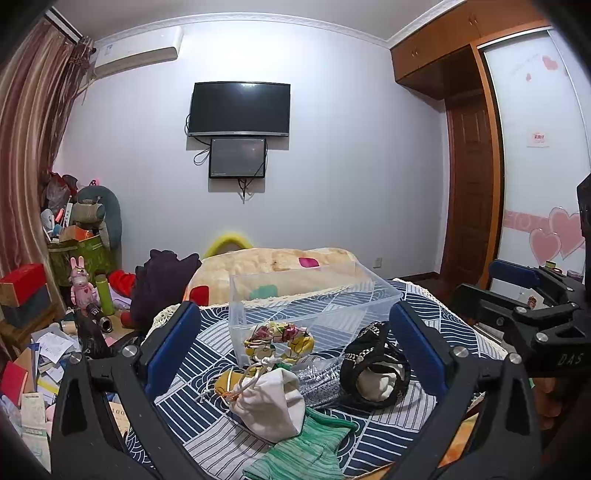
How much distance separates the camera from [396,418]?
173 millimetres

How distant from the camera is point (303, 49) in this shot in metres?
1.430

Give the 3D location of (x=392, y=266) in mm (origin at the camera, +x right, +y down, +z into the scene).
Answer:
(936, 269, 2060)

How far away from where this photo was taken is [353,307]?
11.43 inches

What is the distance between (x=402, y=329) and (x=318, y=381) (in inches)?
6.69

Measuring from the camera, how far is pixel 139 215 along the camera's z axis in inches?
55.70

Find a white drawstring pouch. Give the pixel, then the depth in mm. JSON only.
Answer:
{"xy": [271, 404], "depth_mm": 154}

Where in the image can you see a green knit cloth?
(303,454)

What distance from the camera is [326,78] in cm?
153.5

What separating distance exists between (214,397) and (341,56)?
2289mm

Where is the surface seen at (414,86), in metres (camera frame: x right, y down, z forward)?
(1.200, -1.534, 1.679)

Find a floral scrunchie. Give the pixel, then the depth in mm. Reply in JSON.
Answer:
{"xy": [278, 338], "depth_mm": 249}

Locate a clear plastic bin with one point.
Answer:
(310, 303)

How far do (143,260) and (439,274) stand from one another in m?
2.893

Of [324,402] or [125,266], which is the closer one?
[324,402]

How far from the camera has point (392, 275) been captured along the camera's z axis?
82.17 inches

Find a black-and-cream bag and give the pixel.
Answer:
[375,366]

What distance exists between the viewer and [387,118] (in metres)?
1.732

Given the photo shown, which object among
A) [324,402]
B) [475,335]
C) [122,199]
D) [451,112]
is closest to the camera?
[324,402]

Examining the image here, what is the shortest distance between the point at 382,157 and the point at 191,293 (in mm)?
1802

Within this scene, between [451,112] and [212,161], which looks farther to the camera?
[451,112]

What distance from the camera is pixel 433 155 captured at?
76.02 inches
